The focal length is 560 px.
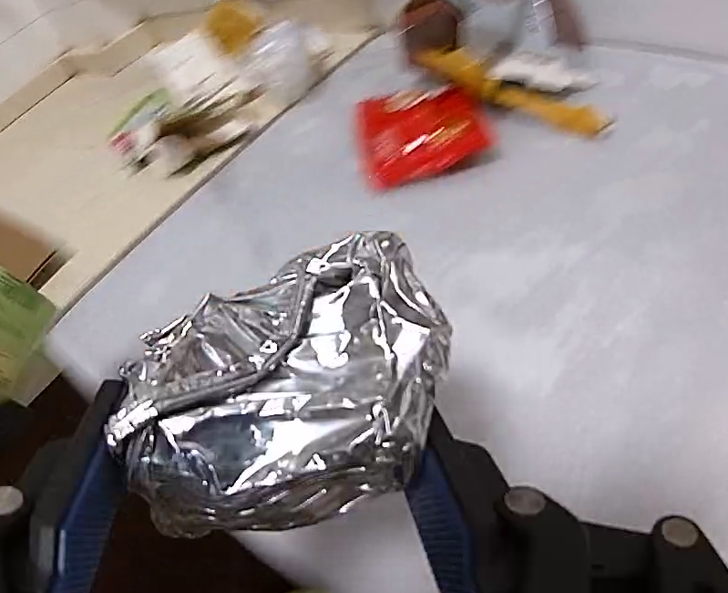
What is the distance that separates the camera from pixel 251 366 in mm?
106

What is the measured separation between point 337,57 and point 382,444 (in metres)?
0.444

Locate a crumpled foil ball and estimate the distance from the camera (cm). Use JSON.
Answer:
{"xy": [288, 394], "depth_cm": 10.2}

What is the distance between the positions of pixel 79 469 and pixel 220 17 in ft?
1.414

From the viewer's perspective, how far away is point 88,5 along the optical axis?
2.028 feet

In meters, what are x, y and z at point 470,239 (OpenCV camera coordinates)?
(0.054, -0.027, 0.275)

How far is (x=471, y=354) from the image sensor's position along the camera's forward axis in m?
0.230

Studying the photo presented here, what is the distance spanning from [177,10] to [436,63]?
18.58 inches

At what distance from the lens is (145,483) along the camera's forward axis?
100 millimetres

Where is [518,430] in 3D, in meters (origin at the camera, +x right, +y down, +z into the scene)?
(0.059, 0.050, 0.201)

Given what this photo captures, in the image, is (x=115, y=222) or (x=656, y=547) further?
(x=115, y=222)

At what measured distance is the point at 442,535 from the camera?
0.090 meters

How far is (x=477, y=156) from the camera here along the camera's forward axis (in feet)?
1.043

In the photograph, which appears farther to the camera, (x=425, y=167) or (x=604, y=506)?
(x=425, y=167)

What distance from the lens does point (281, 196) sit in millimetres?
343

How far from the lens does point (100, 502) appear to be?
0.291 ft

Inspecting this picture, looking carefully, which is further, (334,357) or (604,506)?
(604,506)

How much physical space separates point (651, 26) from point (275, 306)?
36.9 centimetres
